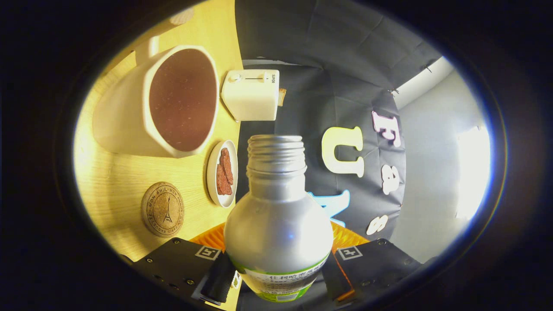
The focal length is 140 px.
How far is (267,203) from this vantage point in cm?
7.6

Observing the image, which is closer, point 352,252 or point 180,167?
point 352,252

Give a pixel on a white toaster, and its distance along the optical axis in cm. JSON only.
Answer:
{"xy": [252, 94], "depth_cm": 31.7}

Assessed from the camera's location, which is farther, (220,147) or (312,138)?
(312,138)

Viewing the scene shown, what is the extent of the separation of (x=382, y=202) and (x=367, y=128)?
63.5 cm

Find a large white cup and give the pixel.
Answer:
(160,101)

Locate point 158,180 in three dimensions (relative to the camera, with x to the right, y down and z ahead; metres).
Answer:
(-0.149, 0.028, 0.125)

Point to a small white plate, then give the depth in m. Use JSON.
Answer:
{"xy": [222, 173], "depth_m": 0.343}

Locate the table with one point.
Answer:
[116, 185]

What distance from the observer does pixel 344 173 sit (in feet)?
2.489

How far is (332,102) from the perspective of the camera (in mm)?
788

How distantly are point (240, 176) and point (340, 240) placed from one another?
0.625m

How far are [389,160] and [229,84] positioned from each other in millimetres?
1140

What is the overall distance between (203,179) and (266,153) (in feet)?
0.833

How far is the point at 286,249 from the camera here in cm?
6.1

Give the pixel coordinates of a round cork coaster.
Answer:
(162, 209)

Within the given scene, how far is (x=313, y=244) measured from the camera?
0.066 meters

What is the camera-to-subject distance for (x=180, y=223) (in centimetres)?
15.1

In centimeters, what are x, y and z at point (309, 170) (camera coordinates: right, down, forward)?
(15.2, 5.7, 72.4)

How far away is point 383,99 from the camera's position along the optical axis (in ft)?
2.982

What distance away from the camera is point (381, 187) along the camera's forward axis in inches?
32.18

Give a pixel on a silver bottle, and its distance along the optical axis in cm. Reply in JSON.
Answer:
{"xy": [278, 233], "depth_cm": 6.5}

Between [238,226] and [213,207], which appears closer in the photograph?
[238,226]
